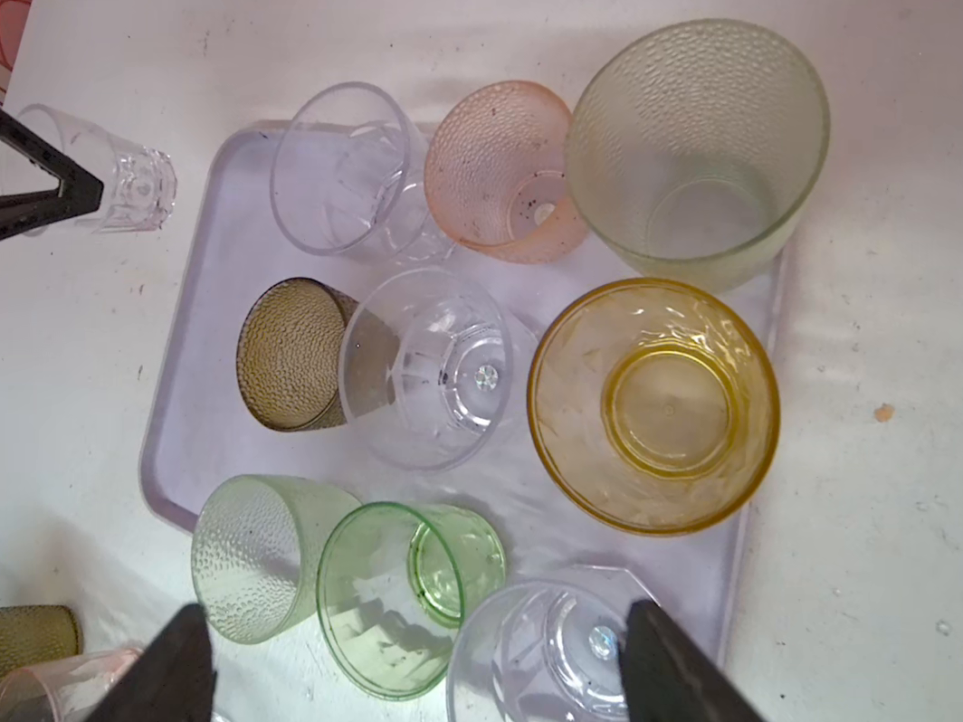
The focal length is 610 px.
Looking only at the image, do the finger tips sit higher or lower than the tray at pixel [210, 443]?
Lower.
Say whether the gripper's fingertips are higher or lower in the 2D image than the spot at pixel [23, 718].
Higher.
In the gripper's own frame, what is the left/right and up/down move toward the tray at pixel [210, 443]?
Left by 0.134 metres, down by 0.195 metres.
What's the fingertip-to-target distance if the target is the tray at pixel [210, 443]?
Approximately 0.363 metres.
